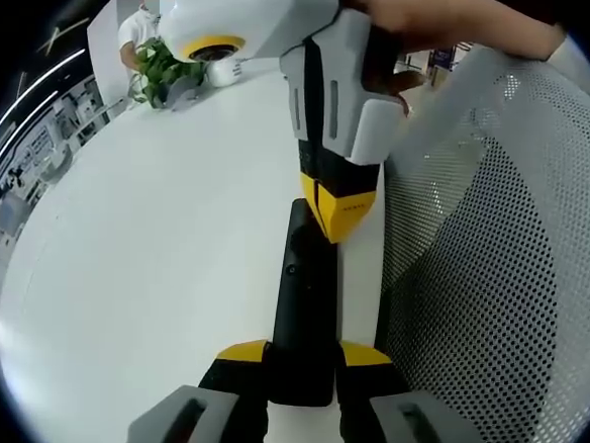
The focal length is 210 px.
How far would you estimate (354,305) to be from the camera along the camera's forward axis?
0.438 ft

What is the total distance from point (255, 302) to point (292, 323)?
0.140 feet

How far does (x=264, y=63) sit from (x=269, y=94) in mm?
601

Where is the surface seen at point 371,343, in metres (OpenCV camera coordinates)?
(0.049, 0.078, 0.115)

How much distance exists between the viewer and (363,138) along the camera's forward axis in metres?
0.077

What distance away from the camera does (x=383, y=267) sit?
152 millimetres

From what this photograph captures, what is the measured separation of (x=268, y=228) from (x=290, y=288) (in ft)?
0.214

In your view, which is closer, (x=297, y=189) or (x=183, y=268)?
(x=183, y=268)

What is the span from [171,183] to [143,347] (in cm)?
19.2

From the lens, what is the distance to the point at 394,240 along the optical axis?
0.167m

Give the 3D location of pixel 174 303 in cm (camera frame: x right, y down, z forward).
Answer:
(-9.6, 6.3, 13.9)

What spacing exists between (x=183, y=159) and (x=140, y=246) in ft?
0.480

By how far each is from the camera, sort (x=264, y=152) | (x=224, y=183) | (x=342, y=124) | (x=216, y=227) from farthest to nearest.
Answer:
(x=264, y=152) → (x=224, y=183) → (x=216, y=227) → (x=342, y=124)

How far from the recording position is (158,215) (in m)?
0.201

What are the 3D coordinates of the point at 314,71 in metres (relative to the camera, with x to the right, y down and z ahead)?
(0.010, -0.082, 0.095)

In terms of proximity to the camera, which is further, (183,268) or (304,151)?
(183,268)

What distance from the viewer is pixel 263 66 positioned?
73.0 cm

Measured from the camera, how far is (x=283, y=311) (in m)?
0.116

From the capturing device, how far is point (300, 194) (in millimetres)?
204

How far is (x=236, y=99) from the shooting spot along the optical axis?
0.417 meters

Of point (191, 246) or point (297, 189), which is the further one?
point (297, 189)

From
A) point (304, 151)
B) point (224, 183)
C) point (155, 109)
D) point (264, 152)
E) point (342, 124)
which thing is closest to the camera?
point (342, 124)

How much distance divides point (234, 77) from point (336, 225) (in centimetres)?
63.6
